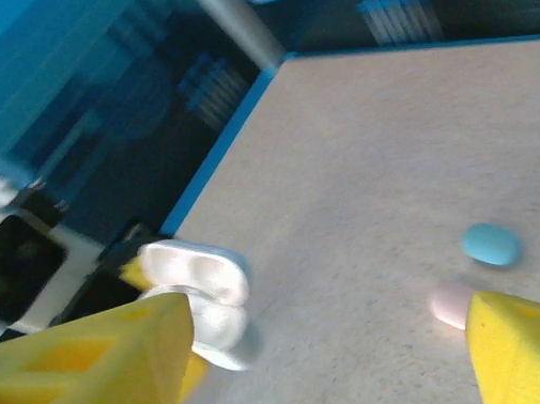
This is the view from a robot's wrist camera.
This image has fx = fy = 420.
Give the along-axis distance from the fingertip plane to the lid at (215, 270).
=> About 2.7 in.
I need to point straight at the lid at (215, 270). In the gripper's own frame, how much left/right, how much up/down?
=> 1.9 in left, 1.9 in down.
